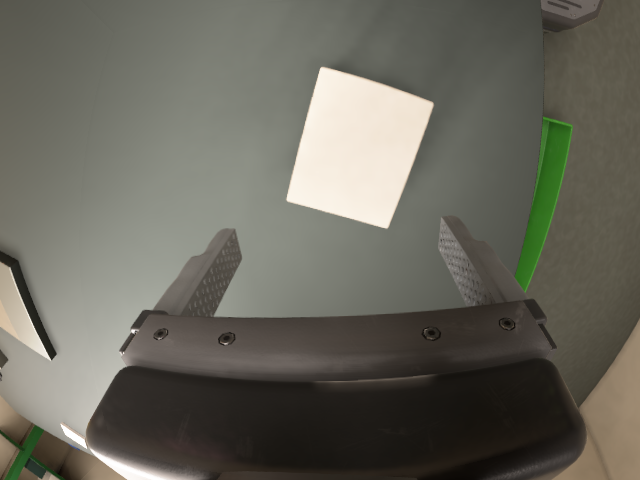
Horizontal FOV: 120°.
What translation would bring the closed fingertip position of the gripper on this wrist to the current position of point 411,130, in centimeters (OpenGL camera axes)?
(5.2, 7.3, -2.9)

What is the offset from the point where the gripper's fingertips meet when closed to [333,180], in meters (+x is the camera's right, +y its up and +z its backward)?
(0.000, 0.041, -0.050)

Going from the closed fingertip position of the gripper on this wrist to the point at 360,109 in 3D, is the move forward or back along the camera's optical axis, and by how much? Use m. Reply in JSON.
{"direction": "forward", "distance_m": 0.025}

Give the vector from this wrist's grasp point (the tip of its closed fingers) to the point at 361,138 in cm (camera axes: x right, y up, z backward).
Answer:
(1.8, 6.7, -3.4)

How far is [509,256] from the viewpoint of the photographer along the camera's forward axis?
288 mm

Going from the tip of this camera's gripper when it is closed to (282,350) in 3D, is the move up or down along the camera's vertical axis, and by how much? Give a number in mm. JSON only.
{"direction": "down", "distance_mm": 27}

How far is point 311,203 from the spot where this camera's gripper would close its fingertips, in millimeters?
66

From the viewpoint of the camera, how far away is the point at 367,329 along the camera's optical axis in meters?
0.072

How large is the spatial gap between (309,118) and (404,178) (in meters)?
0.078

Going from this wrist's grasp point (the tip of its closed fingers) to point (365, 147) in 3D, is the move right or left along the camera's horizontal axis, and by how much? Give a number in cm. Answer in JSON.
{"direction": "right", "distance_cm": 2.1}

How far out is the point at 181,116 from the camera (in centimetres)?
24.3

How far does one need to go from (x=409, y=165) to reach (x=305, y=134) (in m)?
0.075

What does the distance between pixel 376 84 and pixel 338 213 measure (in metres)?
0.096

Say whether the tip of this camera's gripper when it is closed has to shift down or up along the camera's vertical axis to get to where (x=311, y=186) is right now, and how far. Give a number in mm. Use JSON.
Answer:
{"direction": "up", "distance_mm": 37}

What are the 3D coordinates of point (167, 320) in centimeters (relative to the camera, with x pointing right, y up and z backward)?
(-4.4, -2.3, -8.0)

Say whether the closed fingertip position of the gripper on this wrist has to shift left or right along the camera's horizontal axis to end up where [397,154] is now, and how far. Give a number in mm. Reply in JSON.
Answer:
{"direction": "right", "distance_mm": 44}

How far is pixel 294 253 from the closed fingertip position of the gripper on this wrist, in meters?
0.144

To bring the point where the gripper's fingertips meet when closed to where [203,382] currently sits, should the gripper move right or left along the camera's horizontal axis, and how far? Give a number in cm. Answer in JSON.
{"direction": "left", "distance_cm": 3.5}

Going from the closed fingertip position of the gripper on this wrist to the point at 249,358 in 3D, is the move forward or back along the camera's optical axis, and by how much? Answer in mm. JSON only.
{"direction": "back", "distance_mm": 97}

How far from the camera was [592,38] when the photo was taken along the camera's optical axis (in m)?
0.672
